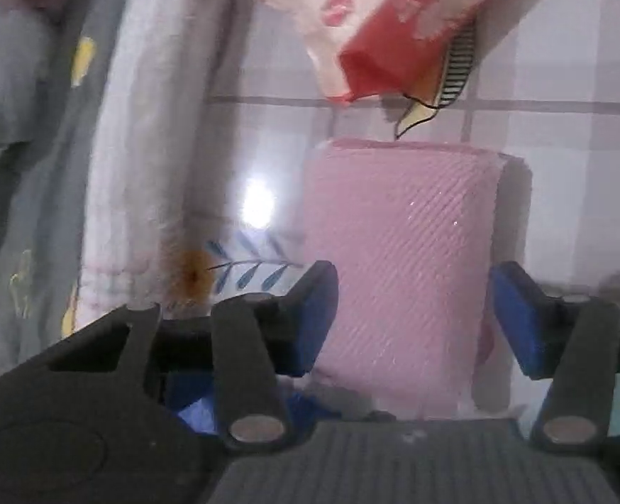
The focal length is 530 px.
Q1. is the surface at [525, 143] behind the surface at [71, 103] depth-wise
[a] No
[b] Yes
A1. a

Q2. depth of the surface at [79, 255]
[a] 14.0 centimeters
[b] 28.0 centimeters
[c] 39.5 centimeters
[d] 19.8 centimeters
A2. c

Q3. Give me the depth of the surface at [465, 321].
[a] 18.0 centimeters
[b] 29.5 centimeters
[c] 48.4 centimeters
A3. a

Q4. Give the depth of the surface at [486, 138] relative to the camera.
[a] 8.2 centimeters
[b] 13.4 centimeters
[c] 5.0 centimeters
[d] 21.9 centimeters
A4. d

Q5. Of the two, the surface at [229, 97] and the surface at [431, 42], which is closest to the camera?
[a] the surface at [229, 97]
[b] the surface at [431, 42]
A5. b

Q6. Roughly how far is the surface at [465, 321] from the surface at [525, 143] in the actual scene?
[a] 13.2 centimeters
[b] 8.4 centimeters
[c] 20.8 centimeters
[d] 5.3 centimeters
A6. b

